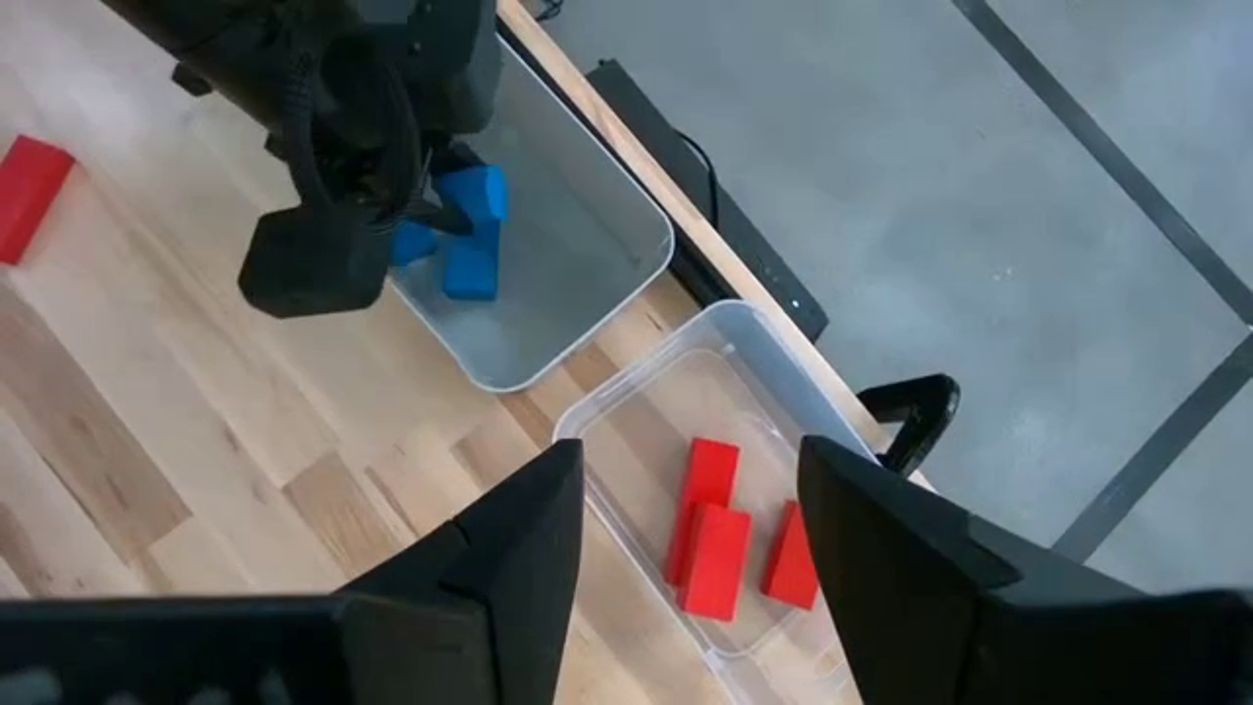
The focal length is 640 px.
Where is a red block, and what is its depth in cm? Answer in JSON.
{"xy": [36, 165], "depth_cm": 37.5}
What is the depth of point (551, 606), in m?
0.083
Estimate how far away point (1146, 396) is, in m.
1.447
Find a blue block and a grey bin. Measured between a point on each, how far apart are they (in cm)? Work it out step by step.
Blue block: at (472, 187), depth ~ 39.4 cm
Grey bin: at (590, 234), depth ~ 42.1 cm
Gap across the image ~ 7.5 cm
Depth gap = 42.1 - 39.4 = 2.7 cm
Straight-line distance = sqrt(gap across the image**2 + depth gap**2) = sqrt(7.5**2 + 2.7**2) = 8.0 cm
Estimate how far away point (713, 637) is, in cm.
39.3
